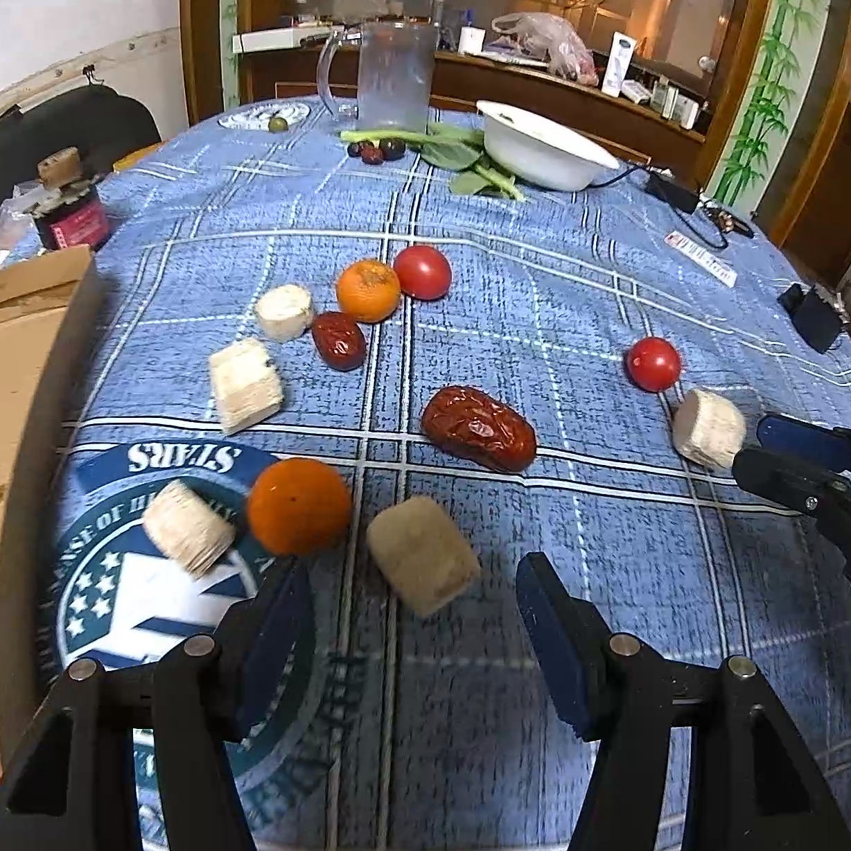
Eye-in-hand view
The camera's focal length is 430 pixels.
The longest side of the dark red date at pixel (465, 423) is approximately 0.045 m.
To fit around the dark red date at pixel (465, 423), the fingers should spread 0.024 m.
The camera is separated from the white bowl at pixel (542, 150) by 0.292 m.
